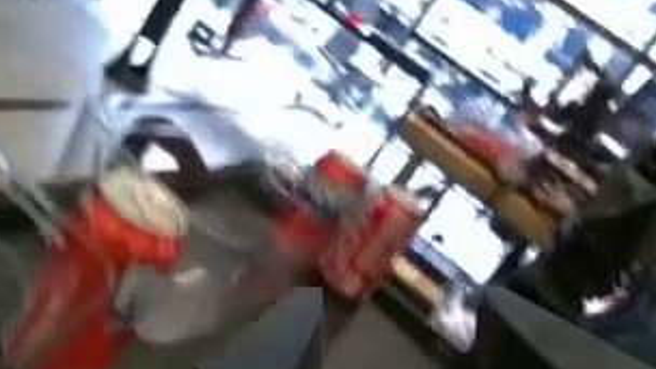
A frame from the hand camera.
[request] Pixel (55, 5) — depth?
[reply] around 135.9 in
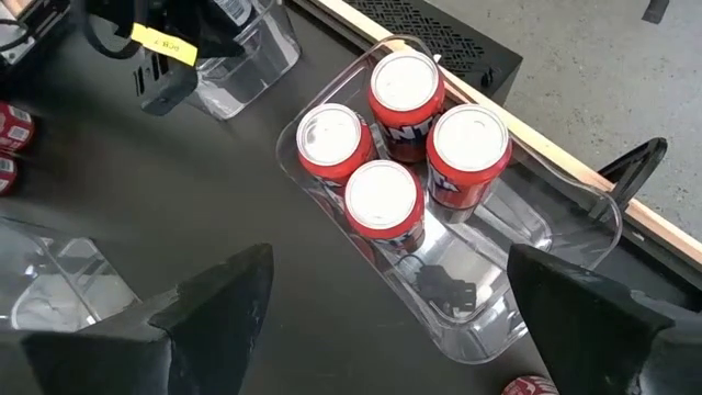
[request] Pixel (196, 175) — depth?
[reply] around 17.9 in
